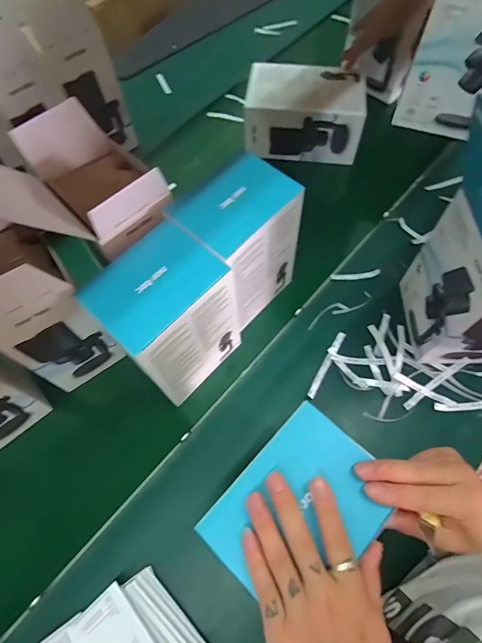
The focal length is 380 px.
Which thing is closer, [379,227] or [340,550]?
[340,550]

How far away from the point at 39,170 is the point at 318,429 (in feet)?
1.537

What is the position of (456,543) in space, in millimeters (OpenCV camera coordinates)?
(182, 188, 317)

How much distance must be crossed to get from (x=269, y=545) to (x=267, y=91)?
2.519 ft

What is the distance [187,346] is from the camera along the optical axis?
0.476 meters

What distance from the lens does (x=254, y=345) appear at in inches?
46.68

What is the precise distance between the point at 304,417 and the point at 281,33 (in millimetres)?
1108

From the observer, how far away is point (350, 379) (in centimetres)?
59.8

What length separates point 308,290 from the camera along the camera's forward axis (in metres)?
1.164

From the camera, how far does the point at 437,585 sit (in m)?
0.400

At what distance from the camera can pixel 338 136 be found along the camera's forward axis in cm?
75.0

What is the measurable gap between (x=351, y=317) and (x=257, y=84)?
1.642 ft

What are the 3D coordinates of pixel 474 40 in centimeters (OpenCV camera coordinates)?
(33.3, -39.9, 53.4)

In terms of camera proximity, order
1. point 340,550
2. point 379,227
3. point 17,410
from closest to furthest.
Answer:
1. point 340,550
2. point 17,410
3. point 379,227

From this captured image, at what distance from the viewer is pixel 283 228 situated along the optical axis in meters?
0.500

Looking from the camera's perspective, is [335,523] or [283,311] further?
[283,311]

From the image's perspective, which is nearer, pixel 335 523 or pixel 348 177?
pixel 335 523

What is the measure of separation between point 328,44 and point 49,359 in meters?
1.937

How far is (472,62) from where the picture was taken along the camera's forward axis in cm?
55.6

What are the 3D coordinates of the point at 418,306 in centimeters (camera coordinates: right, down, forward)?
(28.0, -2.4, 59.2)

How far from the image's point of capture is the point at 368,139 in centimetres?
82.7

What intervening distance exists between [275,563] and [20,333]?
372 millimetres

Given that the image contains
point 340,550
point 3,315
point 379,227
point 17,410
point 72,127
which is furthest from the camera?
point 379,227
